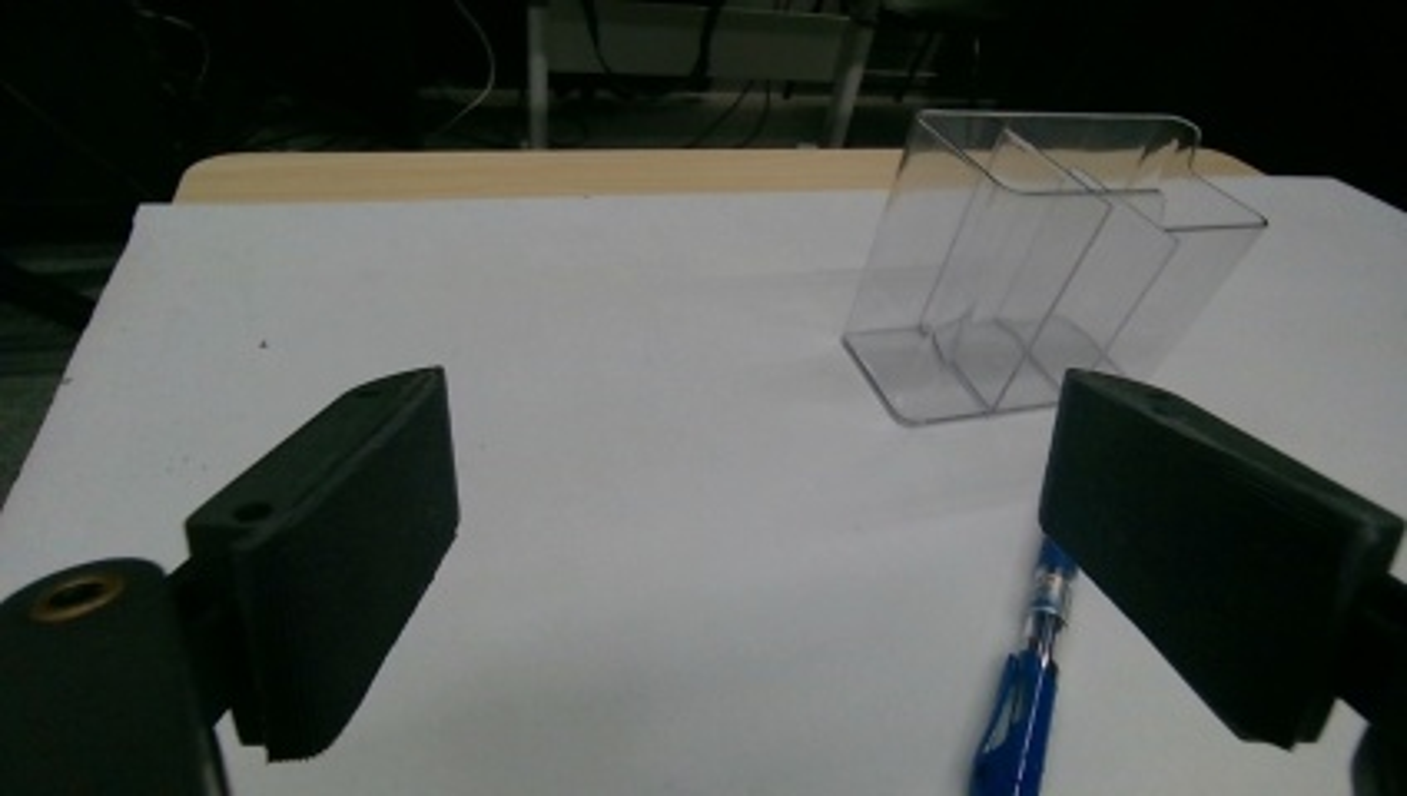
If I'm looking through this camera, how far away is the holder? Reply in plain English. The camera is 26.5 cm from the holder.
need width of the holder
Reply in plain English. 13.6 cm, roughly.
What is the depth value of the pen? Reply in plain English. The depth is 19.7 cm.
